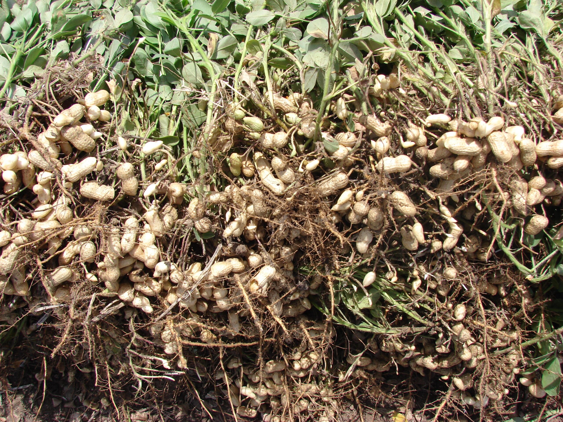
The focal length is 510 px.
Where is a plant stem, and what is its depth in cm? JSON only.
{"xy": [241, 63], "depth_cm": 46.3}
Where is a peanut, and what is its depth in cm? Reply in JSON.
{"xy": [268, 175], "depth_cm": 45.6}
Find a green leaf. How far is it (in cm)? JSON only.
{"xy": [552, 376], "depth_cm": 48.5}
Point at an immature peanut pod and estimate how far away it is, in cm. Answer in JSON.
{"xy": [394, 164], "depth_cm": 43.5}
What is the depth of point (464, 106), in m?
0.43
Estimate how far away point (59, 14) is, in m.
0.51
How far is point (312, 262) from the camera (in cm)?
47.4
